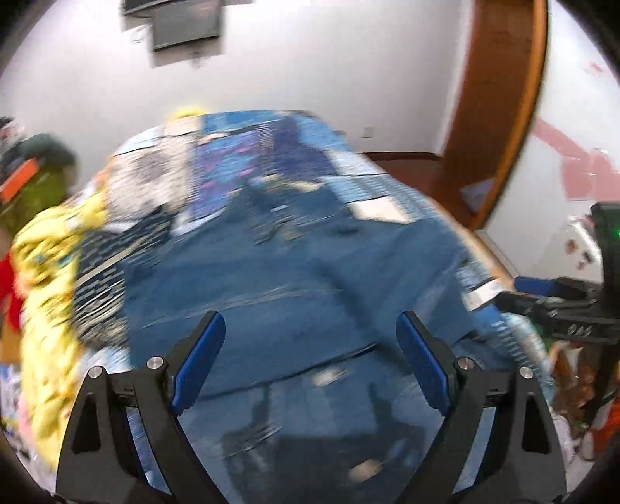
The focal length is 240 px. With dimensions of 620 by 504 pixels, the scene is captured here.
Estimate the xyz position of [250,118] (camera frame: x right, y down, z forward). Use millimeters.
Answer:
(-198, -437, 676)

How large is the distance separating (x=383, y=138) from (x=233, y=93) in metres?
1.241

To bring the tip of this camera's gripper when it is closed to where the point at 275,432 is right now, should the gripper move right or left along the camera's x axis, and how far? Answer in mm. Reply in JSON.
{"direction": "left", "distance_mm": 32}

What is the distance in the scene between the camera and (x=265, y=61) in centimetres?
106.1

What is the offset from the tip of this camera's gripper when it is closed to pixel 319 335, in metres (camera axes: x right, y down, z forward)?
(0.010, 0.055, 0.115)

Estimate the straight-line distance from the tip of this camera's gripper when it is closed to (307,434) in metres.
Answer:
0.133

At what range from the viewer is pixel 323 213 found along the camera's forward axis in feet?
1.267

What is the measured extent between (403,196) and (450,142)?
1.940 m

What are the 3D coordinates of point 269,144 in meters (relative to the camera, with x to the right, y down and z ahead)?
(-0.104, -0.270, 0.549)

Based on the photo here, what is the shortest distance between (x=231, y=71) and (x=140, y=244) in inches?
49.19

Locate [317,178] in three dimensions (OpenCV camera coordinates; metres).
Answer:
(0.018, -0.184, 0.574)

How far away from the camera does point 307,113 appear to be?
2.664 feet

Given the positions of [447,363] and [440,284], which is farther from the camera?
[440,284]

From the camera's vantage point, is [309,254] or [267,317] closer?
[267,317]

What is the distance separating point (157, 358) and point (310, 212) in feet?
1.105

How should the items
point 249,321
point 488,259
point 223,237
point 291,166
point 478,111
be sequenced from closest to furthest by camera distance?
point 249,321
point 223,237
point 488,259
point 291,166
point 478,111

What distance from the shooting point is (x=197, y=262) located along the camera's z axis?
30.8 cm

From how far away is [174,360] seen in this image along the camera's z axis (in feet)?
0.226

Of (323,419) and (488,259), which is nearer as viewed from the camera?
(323,419)

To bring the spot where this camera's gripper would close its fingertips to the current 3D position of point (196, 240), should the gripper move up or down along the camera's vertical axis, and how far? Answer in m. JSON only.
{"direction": "up", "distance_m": 0.051}

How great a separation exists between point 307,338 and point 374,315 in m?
0.080

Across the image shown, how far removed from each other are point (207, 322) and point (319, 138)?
28.82 inches

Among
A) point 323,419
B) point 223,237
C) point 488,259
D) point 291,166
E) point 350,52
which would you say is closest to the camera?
point 323,419

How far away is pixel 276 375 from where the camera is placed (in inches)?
8.45

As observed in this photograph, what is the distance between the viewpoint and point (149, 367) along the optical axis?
62 millimetres

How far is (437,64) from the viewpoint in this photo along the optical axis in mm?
1319

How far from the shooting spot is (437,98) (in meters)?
1.579
